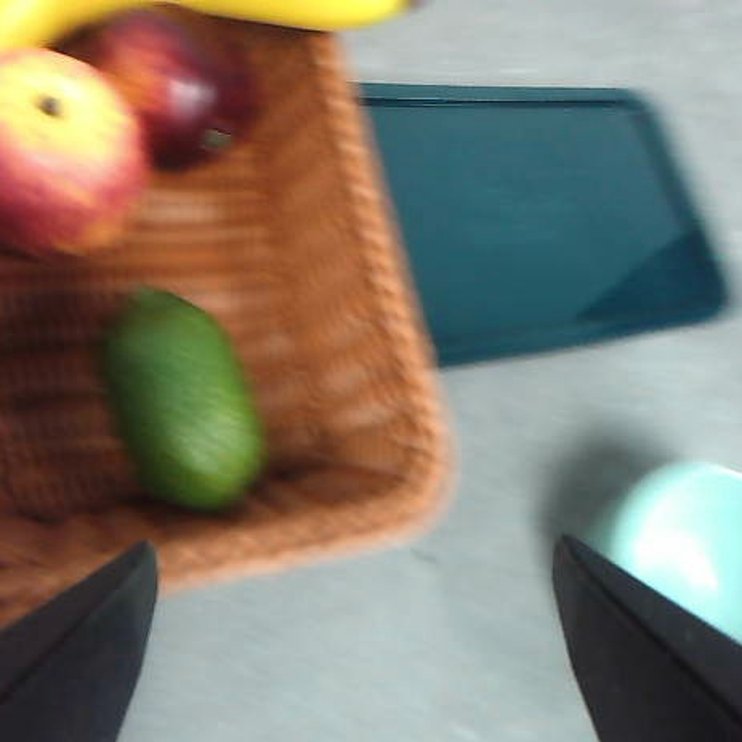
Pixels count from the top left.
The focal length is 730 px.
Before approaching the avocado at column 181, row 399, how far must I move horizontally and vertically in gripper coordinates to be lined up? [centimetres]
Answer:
6.3 cm to the left; 2.3 cm down.
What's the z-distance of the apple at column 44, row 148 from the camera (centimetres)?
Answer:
Around 24.8 cm.
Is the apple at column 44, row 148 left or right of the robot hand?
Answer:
Left.
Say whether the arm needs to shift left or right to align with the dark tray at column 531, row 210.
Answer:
Right.
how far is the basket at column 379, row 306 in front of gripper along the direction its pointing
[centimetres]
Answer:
Around 18.6 cm.
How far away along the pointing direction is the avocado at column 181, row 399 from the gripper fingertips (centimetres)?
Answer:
Around 13.2 cm.
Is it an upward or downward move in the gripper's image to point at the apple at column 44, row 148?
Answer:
Up.
